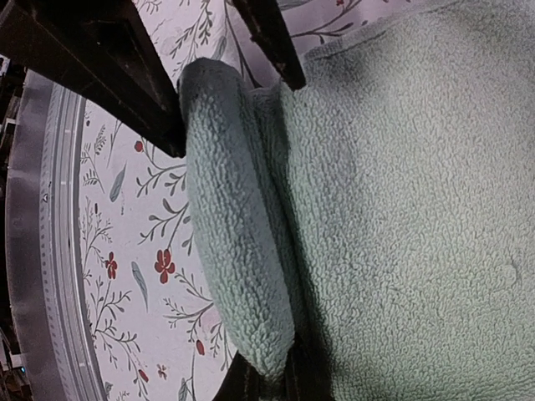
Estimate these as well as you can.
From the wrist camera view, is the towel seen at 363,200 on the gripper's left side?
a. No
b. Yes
a. No

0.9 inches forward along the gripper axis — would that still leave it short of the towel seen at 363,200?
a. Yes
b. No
b. No

